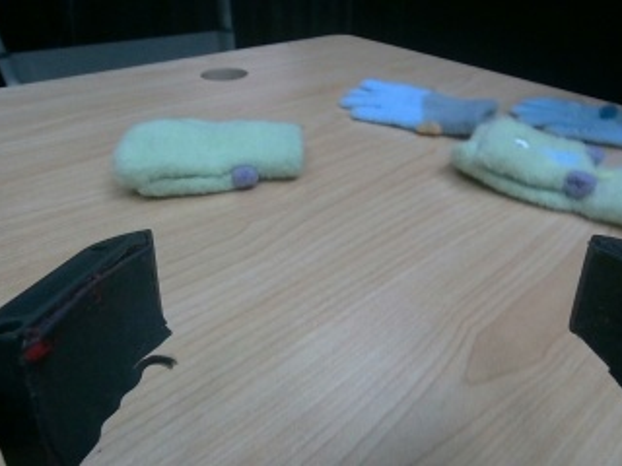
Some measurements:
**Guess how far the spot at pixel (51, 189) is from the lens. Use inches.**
About 10.1 in.

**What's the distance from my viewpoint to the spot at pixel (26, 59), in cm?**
About 138.5 cm.

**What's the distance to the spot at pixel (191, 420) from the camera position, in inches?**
About 5.4 in.

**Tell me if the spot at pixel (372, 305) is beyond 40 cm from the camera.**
No.

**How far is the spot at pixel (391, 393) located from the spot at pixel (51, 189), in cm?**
About 22.9 cm.

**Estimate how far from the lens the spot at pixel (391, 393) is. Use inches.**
About 5.7 in.

